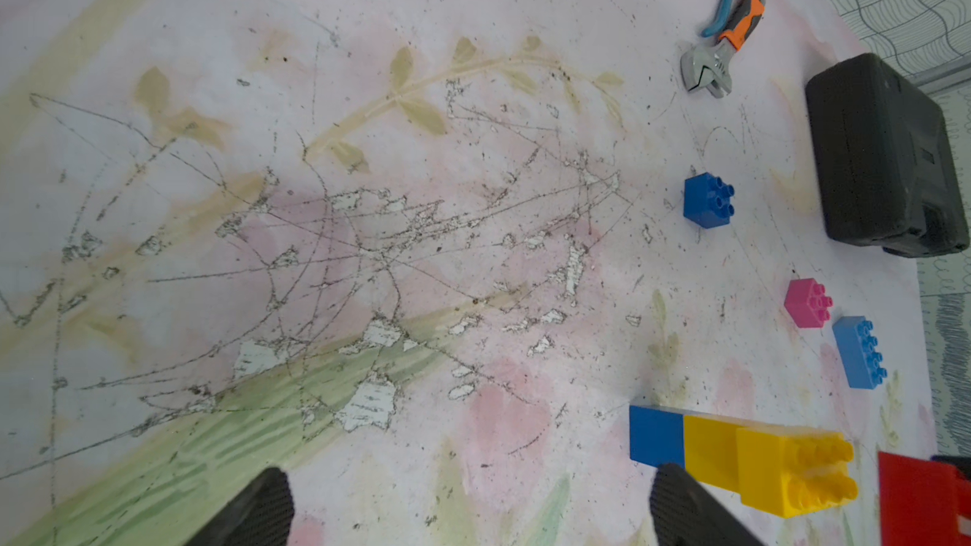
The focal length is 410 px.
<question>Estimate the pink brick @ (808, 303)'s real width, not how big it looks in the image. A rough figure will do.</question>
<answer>Roughly 43 mm.</answer>
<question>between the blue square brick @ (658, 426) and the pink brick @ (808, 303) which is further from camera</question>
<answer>The pink brick.</answer>
